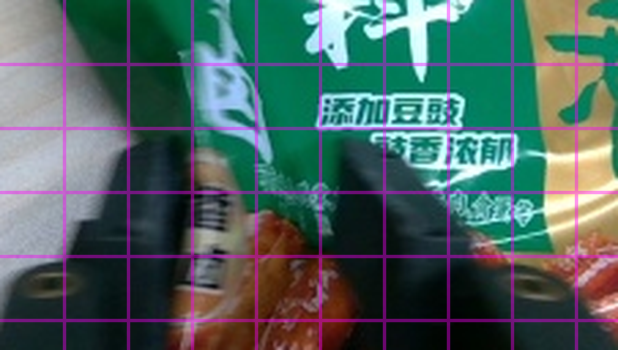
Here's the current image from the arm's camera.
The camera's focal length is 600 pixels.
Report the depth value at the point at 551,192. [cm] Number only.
12.1
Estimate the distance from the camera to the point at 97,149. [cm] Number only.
11.5
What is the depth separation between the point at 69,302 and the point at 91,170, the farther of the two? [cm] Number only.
5.3
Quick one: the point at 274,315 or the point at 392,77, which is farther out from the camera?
point at 392,77
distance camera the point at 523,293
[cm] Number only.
6.9
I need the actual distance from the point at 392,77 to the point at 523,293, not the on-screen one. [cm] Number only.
5.8
